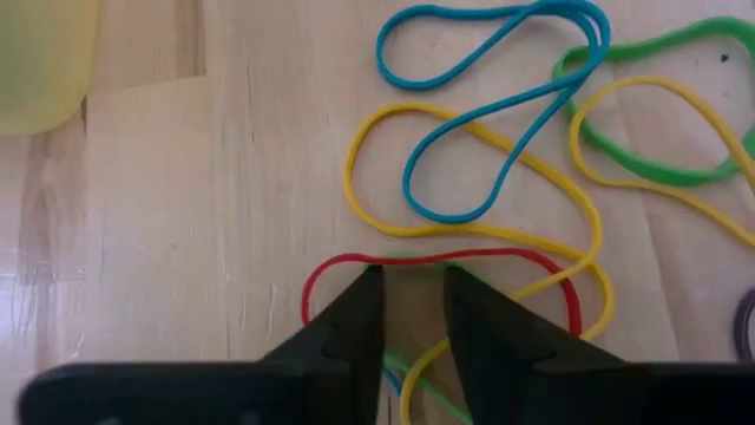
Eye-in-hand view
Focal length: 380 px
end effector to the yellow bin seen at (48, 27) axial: 30 millimeters
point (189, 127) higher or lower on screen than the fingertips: Higher
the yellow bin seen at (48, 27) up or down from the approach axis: Up
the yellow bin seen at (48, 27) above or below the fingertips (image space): Above
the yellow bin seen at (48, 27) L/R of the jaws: Left
